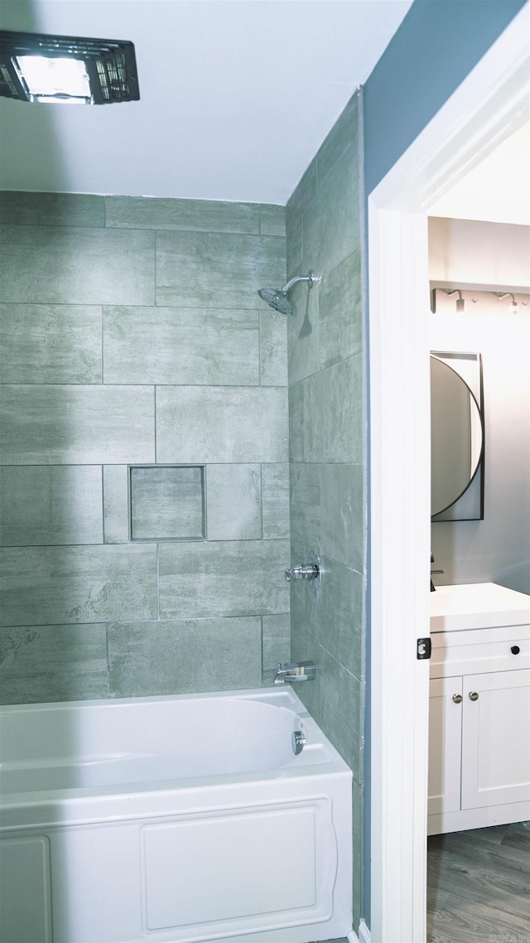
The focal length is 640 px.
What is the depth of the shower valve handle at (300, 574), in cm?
239.8
